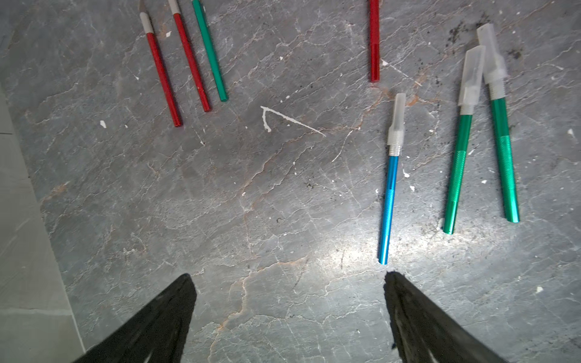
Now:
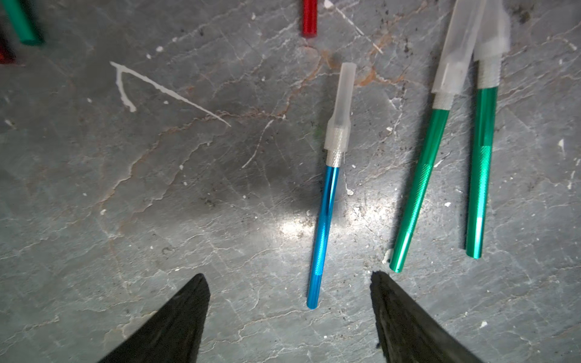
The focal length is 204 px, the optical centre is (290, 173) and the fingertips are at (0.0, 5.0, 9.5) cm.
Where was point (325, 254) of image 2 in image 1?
[391, 221]
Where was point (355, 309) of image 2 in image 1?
[418, 270]
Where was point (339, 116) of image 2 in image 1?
[396, 123]
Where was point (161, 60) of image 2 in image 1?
[288, 102]
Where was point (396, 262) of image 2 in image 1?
[448, 225]
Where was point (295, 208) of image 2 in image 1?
[367, 188]
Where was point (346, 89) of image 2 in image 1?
[400, 108]
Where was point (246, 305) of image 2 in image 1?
[332, 264]
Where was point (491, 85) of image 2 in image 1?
[499, 97]
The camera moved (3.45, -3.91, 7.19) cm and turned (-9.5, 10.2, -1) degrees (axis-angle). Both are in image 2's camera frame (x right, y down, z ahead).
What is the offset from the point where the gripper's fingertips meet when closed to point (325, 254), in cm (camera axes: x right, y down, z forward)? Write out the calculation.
Match in image 1: (391, 221)
Lens distortion: small
With the camera's turn undone = (391, 221) rotated by (9.5, -10.2, 1) degrees = (347, 186)
Parallax in y = 186 − 254 = -68 px
Pixels from centre = 186 − 173 = 13 px
Depth = (focal length × move down − pixels from centre × move ahead) / parallax = (204 × (-3.91) − 13 × 7.19) / (-68) = (-797.64 − 93.47) / (-68) = -891.11 / (-68) = 13.1 cm
Right of the camera ≈ 2.2 cm
Down from the camera ≈ 4.9 cm
From the fingertips = (right, down, depth) − fingertips = (2.2, 4.9, 13.1) − (0.0, 5.0, 9.5) = (2.2, -0.1, 3.6) cm
Between the fingers? no
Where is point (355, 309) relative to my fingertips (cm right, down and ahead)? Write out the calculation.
Match in image 1: (418, 270)
Lens distortion: small
With the camera's turn undone = (418, 270) rotated by (9.5, -10.2, 1) degrees = (365, 227)
Parallax in y = 227 − 309 = -82 px
Pixels from centre = 227 − 173 = 54 px
Depth = (focal length × move down − pixels from centre × move ahead) / parallax = (204 × (-3.91) − 54 × 7.19) / (-82) = (-797.64 − 388.26) / (-82) = -1185.9 / (-82) = 14.5 cm
Right of the camera ≈ 4.6 cm
Down from the camera ≈ 9.0 cm
From the fingertips = (right, down, depth) − fingertips = (4.6, 9.0, 14.5) − (0.0, 5.0, 9.5) = (4.6, 4.0, 5.0) cm
Between the fingers? no
